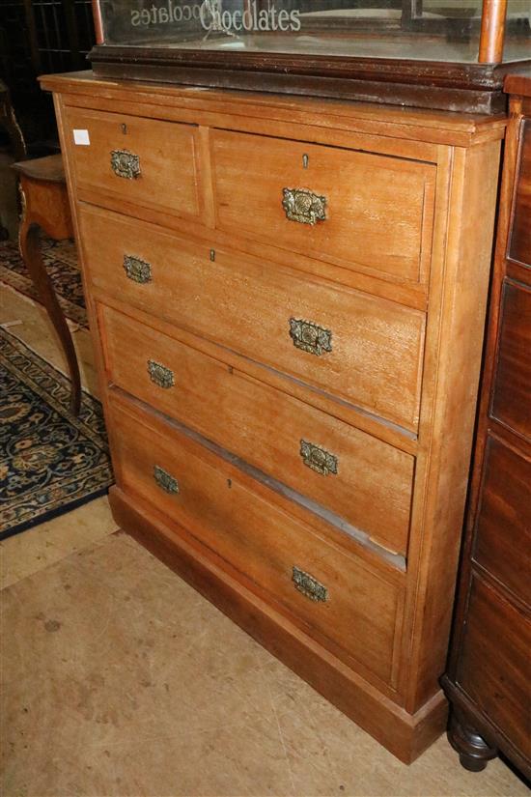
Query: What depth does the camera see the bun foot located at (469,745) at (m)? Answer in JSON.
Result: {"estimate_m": 2.25}
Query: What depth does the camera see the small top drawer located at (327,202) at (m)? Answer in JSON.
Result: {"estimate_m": 1.96}
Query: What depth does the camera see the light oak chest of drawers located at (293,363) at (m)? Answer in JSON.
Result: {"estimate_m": 2.17}
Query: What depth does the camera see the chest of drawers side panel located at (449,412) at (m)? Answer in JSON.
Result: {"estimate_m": 1.97}
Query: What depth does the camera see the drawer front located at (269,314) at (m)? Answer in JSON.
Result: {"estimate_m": 2.18}
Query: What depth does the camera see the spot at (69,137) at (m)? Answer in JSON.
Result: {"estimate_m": 2.47}
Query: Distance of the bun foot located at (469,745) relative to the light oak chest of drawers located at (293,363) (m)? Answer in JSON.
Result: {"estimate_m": 0.79}
